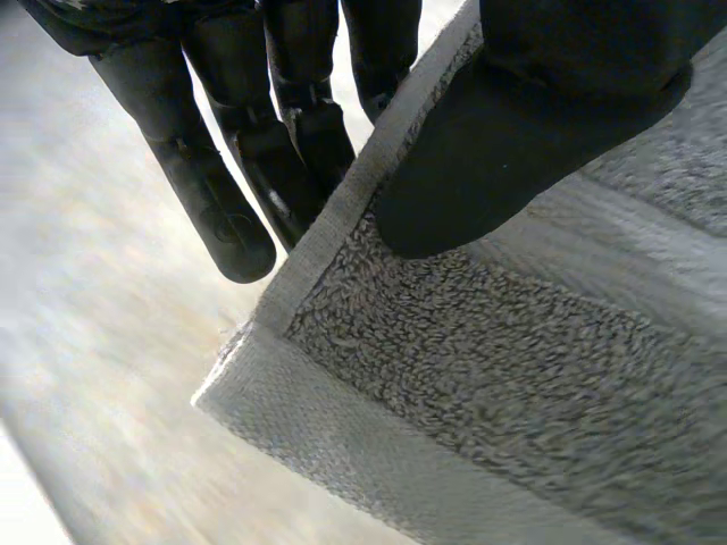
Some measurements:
Operator: distance from camera to the spot at pixel [195, 425]? A rough figure will do.
Robot: 50 cm.
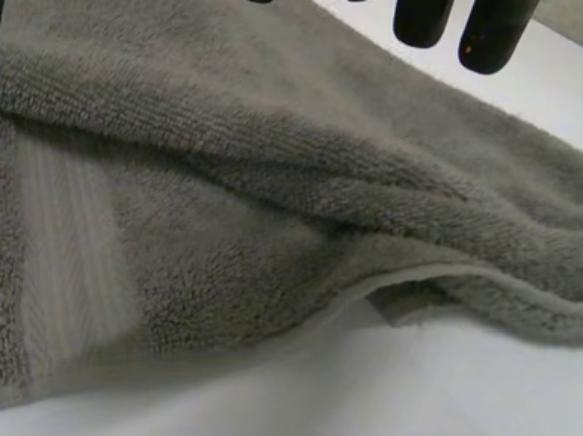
Operator: distance from camera to the spot at pixel [570, 364]? A rough figure will do.
Robot: 26 cm.
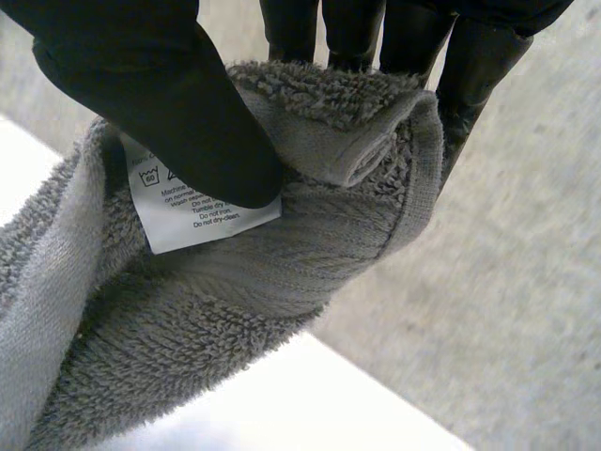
Operator: distance from camera to the spot at pixel [475, 319]? A rough figure will do.
Robot: 55 cm.
